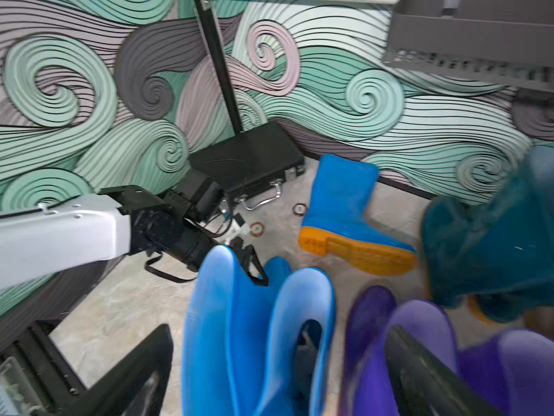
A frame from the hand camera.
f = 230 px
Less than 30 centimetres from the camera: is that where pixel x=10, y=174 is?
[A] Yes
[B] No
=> [B] No
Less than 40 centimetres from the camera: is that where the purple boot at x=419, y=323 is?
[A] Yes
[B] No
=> [A] Yes
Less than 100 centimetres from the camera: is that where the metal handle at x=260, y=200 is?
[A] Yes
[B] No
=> [A] Yes
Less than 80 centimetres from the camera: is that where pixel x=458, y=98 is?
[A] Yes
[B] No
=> [A] Yes
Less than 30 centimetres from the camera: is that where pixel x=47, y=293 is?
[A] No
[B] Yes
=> [A] No
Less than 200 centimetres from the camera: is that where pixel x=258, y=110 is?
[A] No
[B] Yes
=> [B] Yes
